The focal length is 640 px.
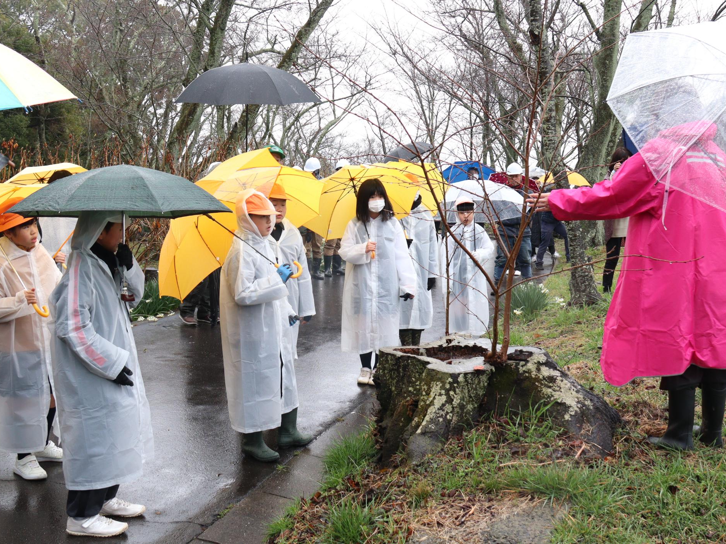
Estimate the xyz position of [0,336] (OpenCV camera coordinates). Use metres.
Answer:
(-2.34, 0.42, 4.14)

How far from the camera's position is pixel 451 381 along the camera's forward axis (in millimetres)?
3707

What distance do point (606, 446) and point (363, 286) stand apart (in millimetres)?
2929

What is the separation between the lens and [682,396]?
135 inches

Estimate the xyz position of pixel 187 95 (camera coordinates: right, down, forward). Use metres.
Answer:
(-1.89, -1.90, 6.89)

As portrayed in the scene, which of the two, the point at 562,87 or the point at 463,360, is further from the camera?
the point at 562,87

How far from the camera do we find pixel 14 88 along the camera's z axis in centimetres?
335

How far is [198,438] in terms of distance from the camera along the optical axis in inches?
191

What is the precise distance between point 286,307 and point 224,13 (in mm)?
8213

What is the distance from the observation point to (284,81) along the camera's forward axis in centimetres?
693

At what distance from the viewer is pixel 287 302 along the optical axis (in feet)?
15.4

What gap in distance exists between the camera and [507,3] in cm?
1249

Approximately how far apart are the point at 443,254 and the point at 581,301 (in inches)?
71.9

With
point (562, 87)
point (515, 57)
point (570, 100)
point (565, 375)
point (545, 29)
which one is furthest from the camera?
point (570, 100)

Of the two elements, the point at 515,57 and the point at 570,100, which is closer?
the point at 515,57

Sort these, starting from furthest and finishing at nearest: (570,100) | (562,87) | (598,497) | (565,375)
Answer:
(570,100) > (562,87) > (565,375) > (598,497)

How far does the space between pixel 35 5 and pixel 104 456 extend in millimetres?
19886

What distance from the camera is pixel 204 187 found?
5.12 meters

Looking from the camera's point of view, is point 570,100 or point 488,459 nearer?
point 488,459

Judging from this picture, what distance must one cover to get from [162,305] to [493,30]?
28.3 feet

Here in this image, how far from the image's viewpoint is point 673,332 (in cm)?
333

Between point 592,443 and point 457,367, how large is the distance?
0.85 meters

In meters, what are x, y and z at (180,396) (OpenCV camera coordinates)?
(-1.67, 1.14, 5.86)
